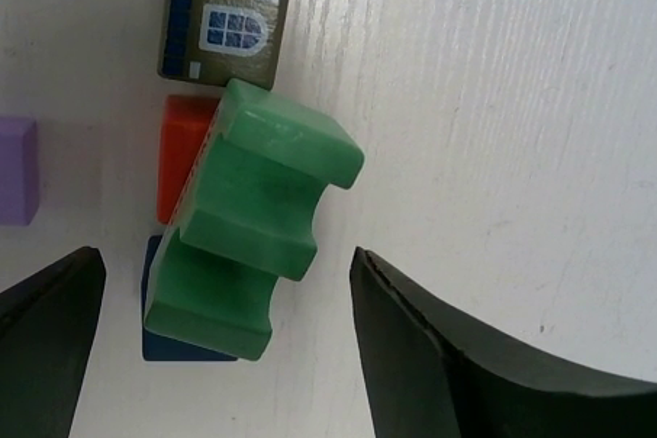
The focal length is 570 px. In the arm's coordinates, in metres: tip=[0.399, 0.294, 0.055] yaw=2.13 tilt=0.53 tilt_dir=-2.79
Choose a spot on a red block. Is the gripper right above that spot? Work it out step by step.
Red block: pixel (182, 154)
Where the gripper would land: (225, 261)
Offset right in the picture ≈ -0.010 m
Offset up in the picture ≈ 0.026 m
Picture right, in the arm's axes = (cos(yaw), sin(yaw)) = (cos(2.13), sin(2.13)) = (-0.531, 0.848)
Picture up, in the arm's axes = (-sin(yaw), cos(yaw)) = (-0.848, -0.531)
Move = offset right · picture right + offset up · picture up = -0.010 · (-0.531, 0.848) + 0.026 · (-0.848, -0.531) = (-0.017, -0.022) m
Goal = tip + move = (0.399, 0.294) + (-0.017, -0.022) = (0.382, 0.272) m
Length of the move = √((-0.017)² + (-0.022)²) = 0.028 m
Lined up (within 0.02 m)? 0.028 ≥ 0.02, so no
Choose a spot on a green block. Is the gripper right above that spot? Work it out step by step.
Green block: pixel (257, 212)
Where the gripper would land: (225, 261)
Offset right in the picture ≈ 0.007 m
Offset up in the picture ≈ 0.020 m
Picture right, in the arm's axes = (cos(yaw), sin(yaw)) = (cos(2.13), sin(2.13)) = (-0.531, 0.848)
Picture up, in the arm's axes = (-sin(yaw), cos(yaw)) = (-0.848, -0.531)
Move = offset right · picture right + offset up · picture up = 0.007 · (-0.531, 0.848) + 0.020 · (-0.848, -0.531) = (-0.021, -0.005) m
Goal = tip + move = (0.399, 0.294) + (-0.021, -0.005) = (0.378, 0.289) m
Length of the move = √((-0.021)² + (-0.005)²) = 0.022 m
Lined up (within 0.02 m)? 0.022 ≥ 0.02, so no
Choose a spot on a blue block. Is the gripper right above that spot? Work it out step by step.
Blue block: pixel (158, 350)
Where the gripper would land: (225, 261)
Offset right in the picture ≈ -0.019 m
Offset up in the picture ≈ -0.035 m
Picture right, in the arm's axes = (cos(yaw), sin(yaw)) = (cos(2.13), sin(2.13)) = (-0.531, 0.848)
Picture up, in the arm's axes = (-sin(yaw), cos(yaw)) = (-0.848, -0.531)
Move = offset right · picture right + offset up · picture up = -0.019 · (-0.531, 0.848) + (-0.035) · (-0.848, -0.531) = (0.040, 0.002) m
Goal = tip + move = (0.399, 0.294) + (0.040, 0.002) = (0.439, 0.296) m
Length of the move = √(0.040² + 0.002²) = 0.040 m
Lined up (within 0.02 m)? 0.040 ≥ 0.02, so no
